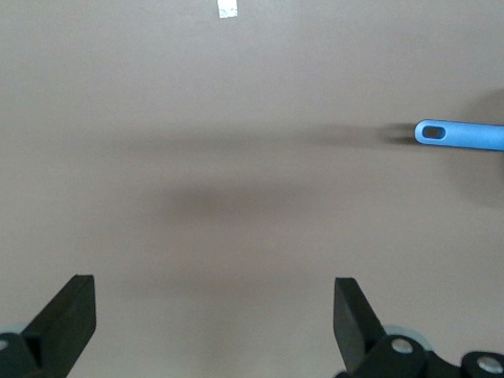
### Which way should the gripper move sideways to line up with the handle, left or right?
right

### Toward the handle: must the small white tag shift left or right in the frame?
right

### Toward the handle in the image: is the small white tag moved up or down?
down

